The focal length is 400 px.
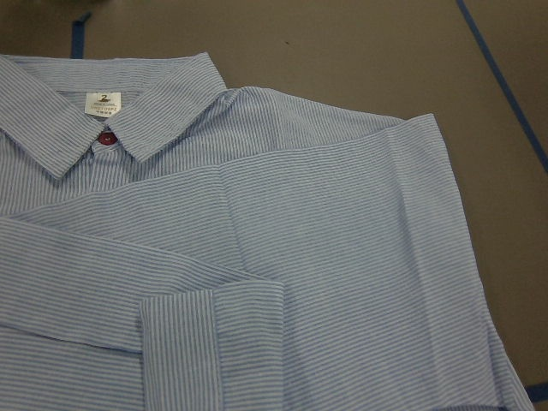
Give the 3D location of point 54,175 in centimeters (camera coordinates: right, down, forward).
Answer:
(-15.0, -2.2, 27.0)

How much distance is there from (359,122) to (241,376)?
0.226 meters

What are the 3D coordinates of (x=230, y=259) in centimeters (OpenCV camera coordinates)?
(-3.0, 3.5, 27.0)

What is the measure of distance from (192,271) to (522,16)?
1.565ft

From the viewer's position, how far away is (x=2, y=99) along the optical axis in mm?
293

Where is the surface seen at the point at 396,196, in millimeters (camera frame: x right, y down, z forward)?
(96, -9, 311)

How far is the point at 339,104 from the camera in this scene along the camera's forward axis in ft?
1.155

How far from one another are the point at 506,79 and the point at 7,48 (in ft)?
1.515

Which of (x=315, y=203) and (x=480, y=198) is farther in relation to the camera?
(x=480, y=198)

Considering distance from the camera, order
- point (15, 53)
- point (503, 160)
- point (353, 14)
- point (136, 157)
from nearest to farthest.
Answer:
point (136, 157), point (15, 53), point (503, 160), point (353, 14)

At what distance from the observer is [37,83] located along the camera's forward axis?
0.305 meters

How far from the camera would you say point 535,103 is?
0.394 m

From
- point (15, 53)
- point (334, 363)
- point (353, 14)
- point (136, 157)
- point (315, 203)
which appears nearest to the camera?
point (334, 363)

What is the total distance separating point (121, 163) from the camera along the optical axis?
29.0 centimetres

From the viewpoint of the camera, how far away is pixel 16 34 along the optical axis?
0.332m

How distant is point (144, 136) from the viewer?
0.966 ft

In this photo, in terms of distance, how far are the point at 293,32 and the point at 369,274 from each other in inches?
9.68

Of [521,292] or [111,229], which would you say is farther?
[521,292]

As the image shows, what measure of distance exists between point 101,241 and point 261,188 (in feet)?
0.379

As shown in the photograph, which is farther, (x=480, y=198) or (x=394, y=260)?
(x=480, y=198)

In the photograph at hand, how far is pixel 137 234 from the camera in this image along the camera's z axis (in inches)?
10.51

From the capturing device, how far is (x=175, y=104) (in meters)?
0.313

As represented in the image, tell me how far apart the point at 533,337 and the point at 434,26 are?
0.322 meters
